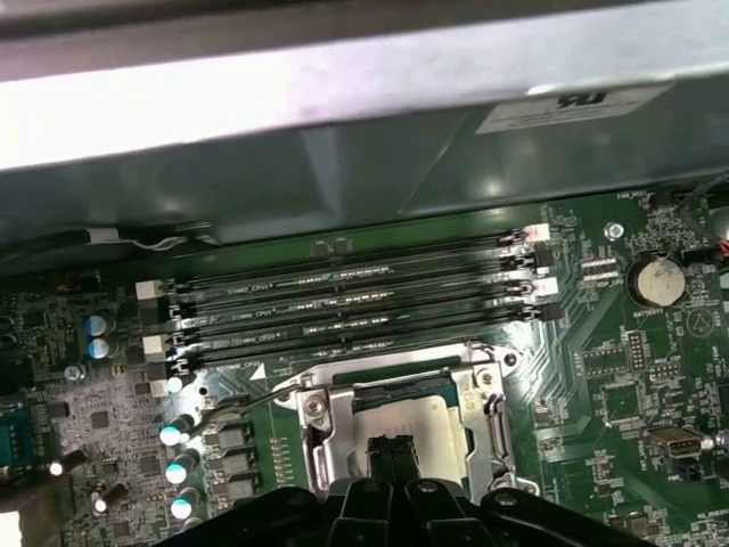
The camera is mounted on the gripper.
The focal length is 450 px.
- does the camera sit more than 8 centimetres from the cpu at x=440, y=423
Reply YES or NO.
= YES
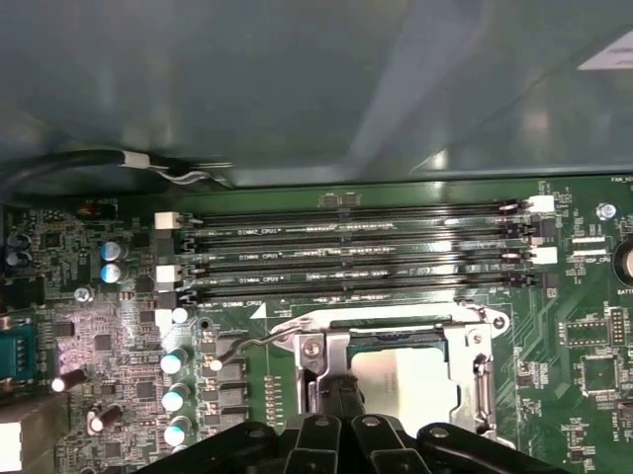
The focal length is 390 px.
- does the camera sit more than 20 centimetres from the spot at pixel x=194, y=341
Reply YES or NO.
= NO
